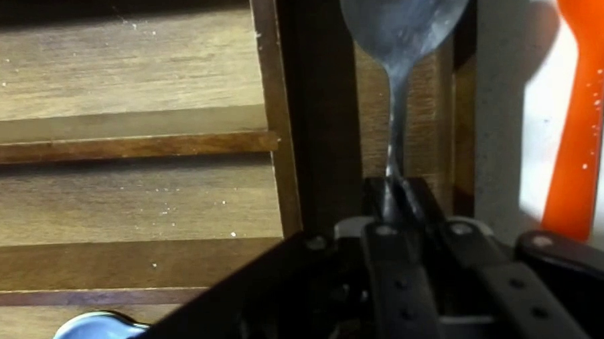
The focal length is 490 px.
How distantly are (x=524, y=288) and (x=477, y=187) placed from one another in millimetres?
151

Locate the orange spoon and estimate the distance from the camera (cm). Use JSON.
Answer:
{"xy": [593, 53], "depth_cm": 20.2}

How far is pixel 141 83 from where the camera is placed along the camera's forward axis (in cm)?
23.2

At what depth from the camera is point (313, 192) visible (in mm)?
243

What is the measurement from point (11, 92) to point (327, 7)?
15.9 centimetres

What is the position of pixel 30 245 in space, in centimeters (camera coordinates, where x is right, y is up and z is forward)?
(-14.8, -4.1, 27.2)

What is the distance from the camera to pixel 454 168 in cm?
18.7

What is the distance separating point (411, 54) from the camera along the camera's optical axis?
6.32 inches

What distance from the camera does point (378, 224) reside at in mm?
131

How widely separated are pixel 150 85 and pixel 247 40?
5.2cm

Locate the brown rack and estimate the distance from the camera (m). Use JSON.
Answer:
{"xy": [272, 74], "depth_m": 0.180}

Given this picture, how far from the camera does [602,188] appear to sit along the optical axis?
0.767 feet

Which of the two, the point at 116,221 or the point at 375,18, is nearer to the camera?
the point at 375,18

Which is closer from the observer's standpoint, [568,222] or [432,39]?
[432,39]

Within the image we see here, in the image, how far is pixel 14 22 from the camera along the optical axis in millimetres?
227

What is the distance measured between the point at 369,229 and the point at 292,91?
0.08 metres

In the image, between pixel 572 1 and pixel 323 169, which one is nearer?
pixel 572 1

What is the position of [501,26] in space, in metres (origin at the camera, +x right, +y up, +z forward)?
(0.087, 0.063, 0.211)

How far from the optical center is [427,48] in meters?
0.16
